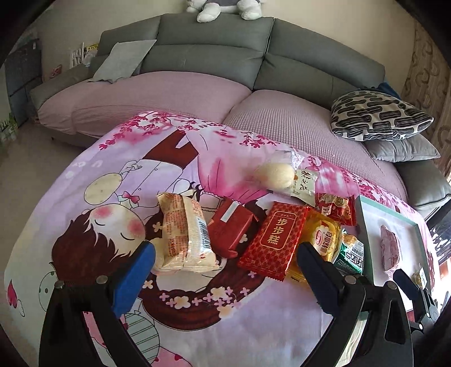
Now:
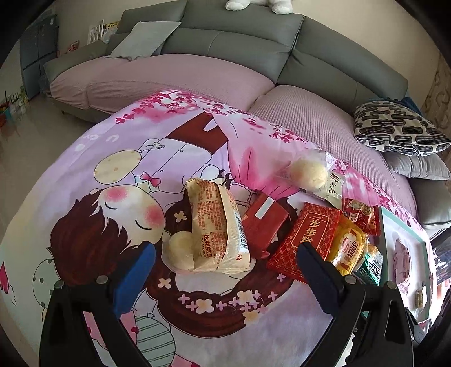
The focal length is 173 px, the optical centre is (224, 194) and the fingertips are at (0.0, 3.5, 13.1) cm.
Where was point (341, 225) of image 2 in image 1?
[313, 219]
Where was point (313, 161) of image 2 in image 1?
[277, 163]
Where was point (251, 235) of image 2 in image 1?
[217, 237]
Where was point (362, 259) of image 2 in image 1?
[337, 251]
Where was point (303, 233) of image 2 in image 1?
[271, 232]
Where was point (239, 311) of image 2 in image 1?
[213, 306]
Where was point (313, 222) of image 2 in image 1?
[280, 220]
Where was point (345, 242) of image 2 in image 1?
[318, 234]
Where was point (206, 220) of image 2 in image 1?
[173, 227]
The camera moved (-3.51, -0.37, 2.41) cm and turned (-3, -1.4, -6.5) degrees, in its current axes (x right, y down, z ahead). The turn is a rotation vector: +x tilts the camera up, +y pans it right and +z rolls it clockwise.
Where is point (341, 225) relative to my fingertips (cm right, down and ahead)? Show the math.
In image 1: (313, 219)
Lens distortion: too large to triangulate
Depth ≈ 18.1 cm
Right of the camera ≈ 14.9 cm
Down from the camera ≈ 3.9 cm
From the fingertips = (right, down, depth) - fingertips = (14.9, 3.9, 18.1) - (0.0, 3.5, 13.1) = (14.9, 0.4, 5.0) cm
Between the fingers? no
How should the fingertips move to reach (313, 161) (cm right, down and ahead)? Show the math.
In image 1: (277, 163)
Lens distortion: too large to triangulate
Depth ≈ 22.4 cm
Right of the camera ≈ 12.8 cm
Down from the camera ≈ -4.7 cm
From the fingertips = (right, down, depth) - fingertips = (12.8, -4.7, 22.4) - (0.0, 3.5, 13.1) = (12.8, -8.2, 9.3) cm
Between the fingers? no
